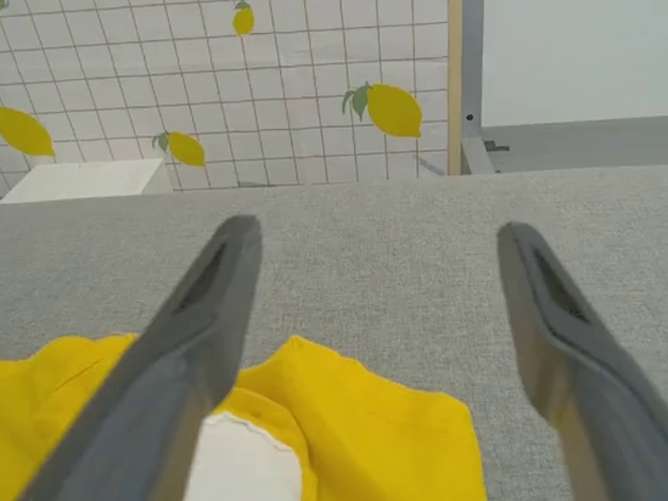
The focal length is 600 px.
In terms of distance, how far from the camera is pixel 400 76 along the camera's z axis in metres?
0.843

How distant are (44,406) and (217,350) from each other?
0.213 meters

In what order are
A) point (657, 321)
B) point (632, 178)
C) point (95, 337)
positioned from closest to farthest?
point (657, 321), point (95, 337), point (632, 178)

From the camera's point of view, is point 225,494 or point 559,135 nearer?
point 225,494

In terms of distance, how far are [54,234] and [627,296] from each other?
34.3 centimetres

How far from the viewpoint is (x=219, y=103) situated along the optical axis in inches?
35.20

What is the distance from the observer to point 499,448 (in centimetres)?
23.2

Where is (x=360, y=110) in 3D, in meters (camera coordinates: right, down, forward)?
(0.041, -0.210, 0.883)

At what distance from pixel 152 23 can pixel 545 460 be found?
2.598 ft

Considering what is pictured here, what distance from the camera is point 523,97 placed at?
104.8 cm

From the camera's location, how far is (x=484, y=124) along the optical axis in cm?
108.6

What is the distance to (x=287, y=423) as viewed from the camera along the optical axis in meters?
0.228

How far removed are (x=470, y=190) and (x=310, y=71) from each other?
1.712 feet

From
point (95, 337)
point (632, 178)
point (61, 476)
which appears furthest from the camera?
point (632, 178)

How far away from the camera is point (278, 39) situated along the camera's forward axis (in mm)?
826

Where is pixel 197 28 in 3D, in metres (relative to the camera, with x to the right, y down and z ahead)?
(-0.192, -0.313, 0.824)

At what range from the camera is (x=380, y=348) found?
277mm

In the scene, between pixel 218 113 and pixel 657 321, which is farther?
pixel 218 113

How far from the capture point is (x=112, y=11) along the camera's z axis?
820 mm

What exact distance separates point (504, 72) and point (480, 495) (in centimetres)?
93.8

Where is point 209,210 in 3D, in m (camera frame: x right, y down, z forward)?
(-0.083, -0.027, 0.405)

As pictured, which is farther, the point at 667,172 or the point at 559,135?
the point at 559,135
